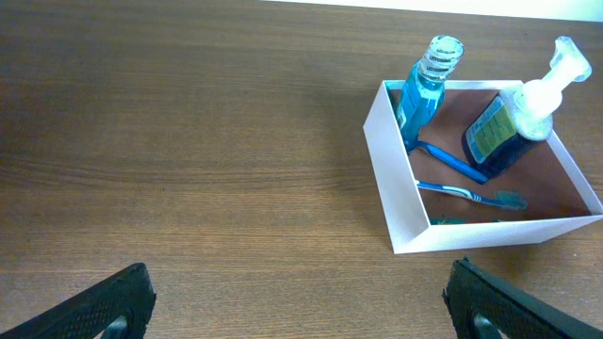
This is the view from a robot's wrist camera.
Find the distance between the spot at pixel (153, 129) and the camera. About 0.420 m.
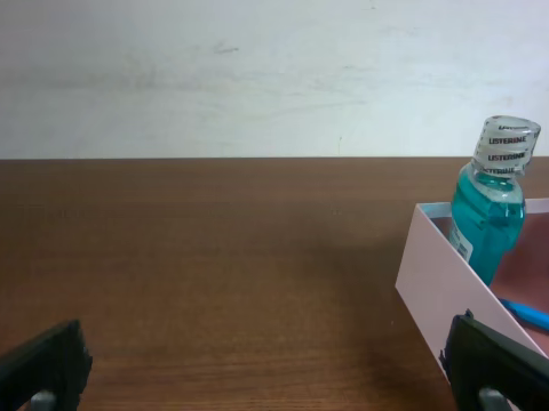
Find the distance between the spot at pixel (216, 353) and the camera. About 0.290 m.
